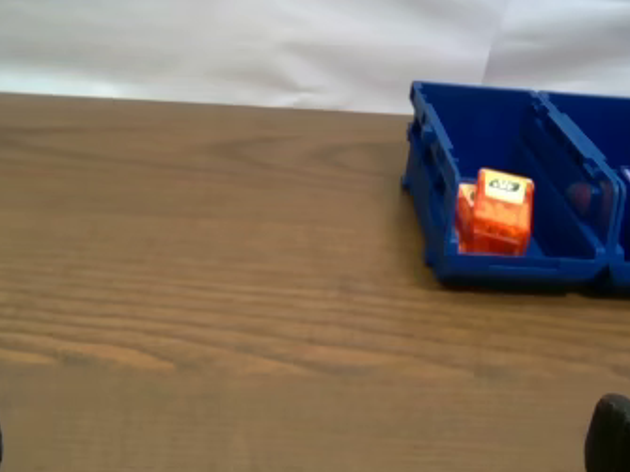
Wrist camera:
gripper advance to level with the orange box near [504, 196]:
11.7 inches
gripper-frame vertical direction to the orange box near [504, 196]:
Down
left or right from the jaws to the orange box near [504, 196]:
Right
